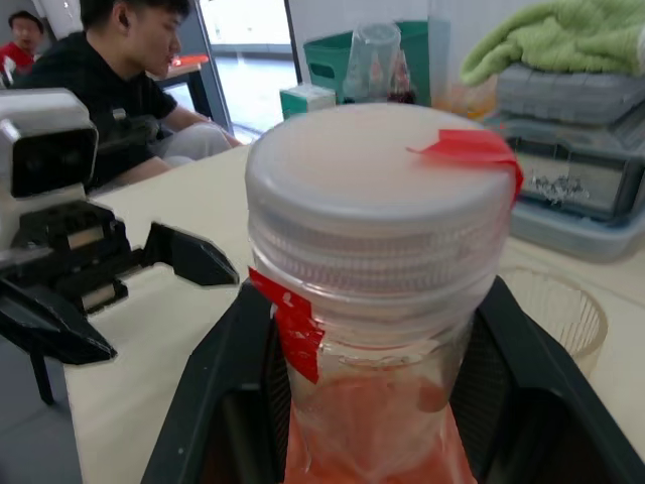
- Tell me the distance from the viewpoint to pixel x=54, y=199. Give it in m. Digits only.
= 0.202
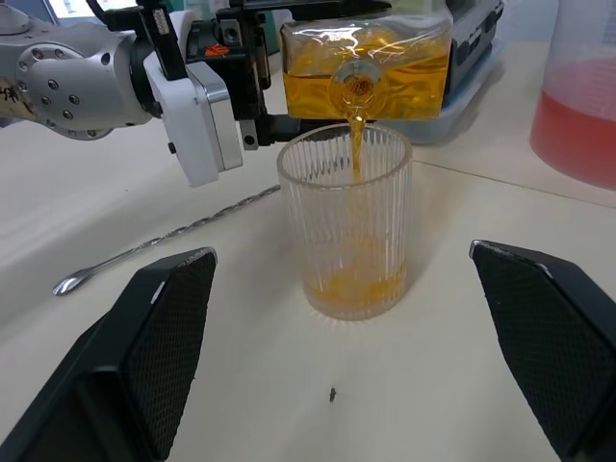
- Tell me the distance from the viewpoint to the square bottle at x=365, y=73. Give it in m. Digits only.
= 0.184
